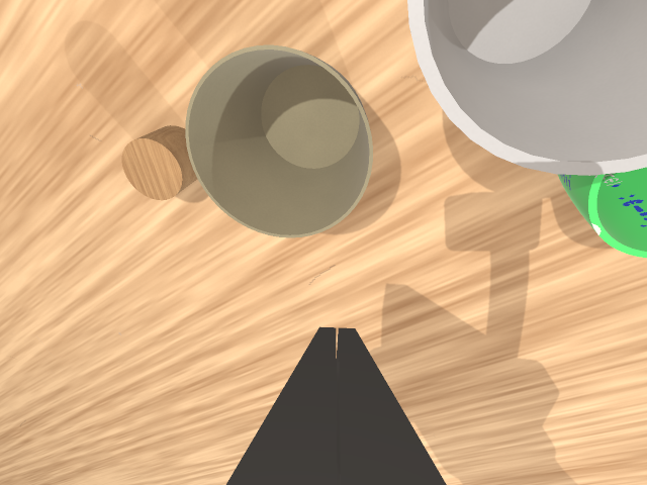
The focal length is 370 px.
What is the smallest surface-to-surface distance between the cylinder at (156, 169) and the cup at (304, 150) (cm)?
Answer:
3 centimeters
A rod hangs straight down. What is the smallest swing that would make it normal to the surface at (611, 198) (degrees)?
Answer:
83 deg
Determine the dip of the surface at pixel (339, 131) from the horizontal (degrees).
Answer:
0 deg
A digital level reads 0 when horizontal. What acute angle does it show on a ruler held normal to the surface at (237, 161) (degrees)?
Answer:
10 deg
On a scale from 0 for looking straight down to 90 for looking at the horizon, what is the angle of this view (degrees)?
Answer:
32 deg
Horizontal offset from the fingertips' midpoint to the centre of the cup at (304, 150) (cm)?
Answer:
5 centimeters
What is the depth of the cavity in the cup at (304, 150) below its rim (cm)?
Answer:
5 centimeters
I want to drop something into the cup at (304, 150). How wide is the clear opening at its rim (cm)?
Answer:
6 centimeters
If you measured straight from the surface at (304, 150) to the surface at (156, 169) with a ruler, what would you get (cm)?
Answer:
7 centimeters
